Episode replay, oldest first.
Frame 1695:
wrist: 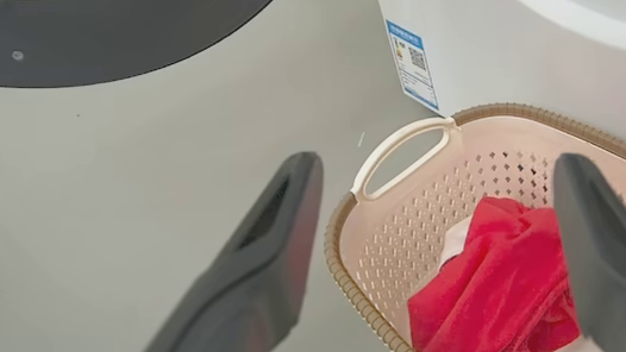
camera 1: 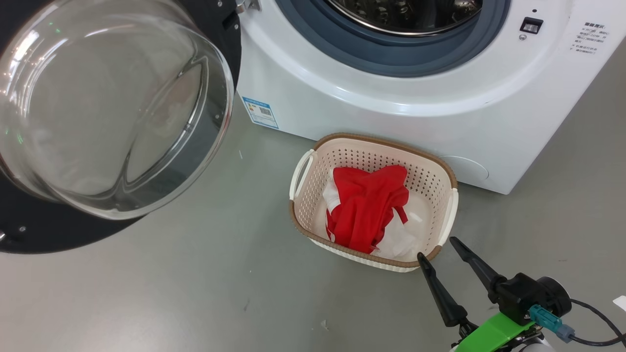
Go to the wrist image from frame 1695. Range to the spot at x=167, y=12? It's about 0.506 metres away.
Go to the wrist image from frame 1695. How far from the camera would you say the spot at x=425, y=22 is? It's about 0.612 metres away.
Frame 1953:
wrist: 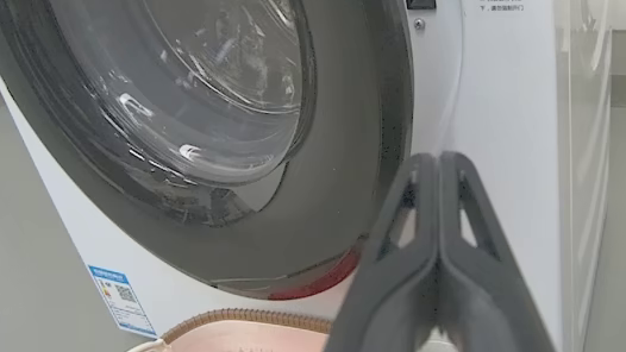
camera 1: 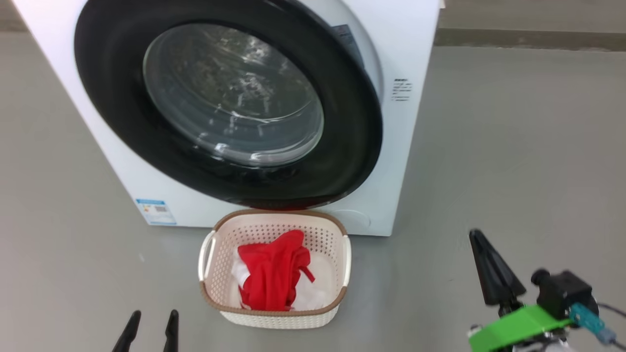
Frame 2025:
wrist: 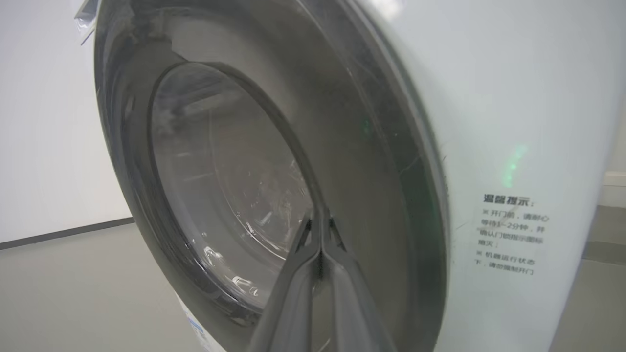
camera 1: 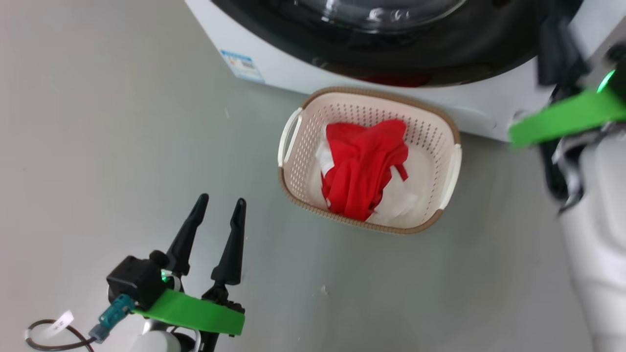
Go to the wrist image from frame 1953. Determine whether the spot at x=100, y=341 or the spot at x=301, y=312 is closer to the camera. Closer: the spot at x=301, y=312
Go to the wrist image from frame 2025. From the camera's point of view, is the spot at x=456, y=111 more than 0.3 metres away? No
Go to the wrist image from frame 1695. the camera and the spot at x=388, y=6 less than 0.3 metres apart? No
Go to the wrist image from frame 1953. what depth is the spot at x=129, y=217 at I'd say 0.641 metres.
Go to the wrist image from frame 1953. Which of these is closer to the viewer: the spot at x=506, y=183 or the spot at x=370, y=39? The spot at x=370, y=39 is closer to the camera.
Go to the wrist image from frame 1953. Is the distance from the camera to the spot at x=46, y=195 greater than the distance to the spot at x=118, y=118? Yes
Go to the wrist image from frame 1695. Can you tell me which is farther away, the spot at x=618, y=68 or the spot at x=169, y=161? That's the spot at x=169, y=161.
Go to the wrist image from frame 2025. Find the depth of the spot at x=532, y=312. Somewhere near 0.145 metres.
